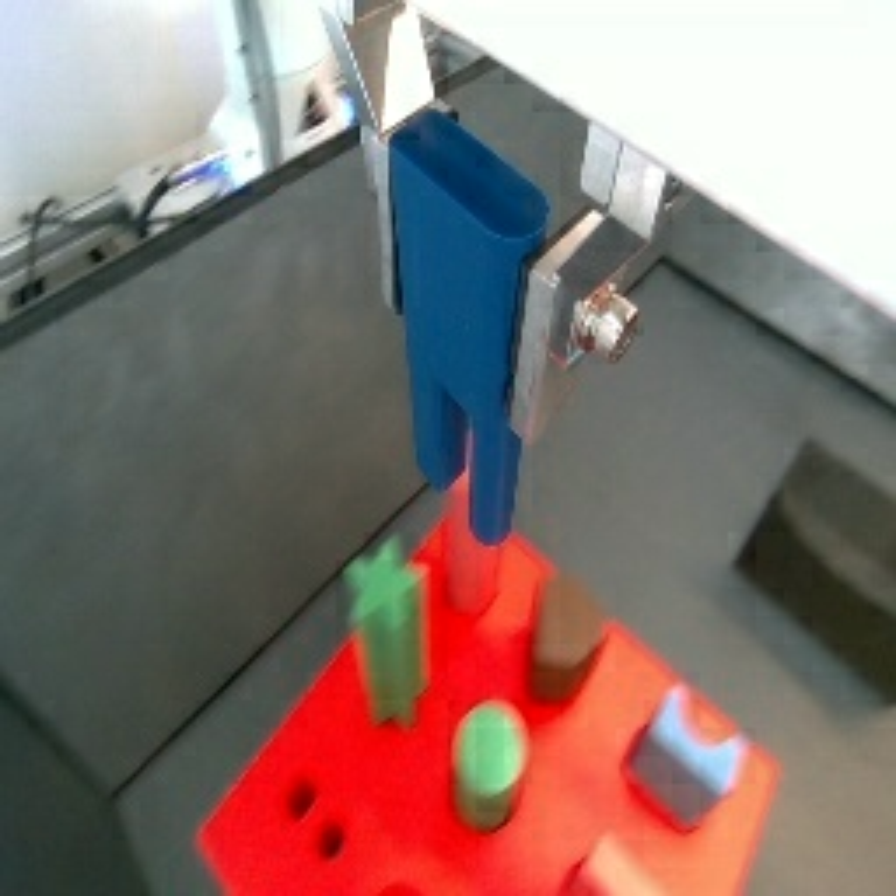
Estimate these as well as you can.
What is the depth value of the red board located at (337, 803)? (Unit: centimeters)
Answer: 30.1cm
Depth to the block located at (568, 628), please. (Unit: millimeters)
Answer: 297mm
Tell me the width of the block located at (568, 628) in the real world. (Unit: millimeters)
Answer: 37mm
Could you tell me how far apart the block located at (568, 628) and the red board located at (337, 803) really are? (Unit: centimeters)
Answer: 14.6cm
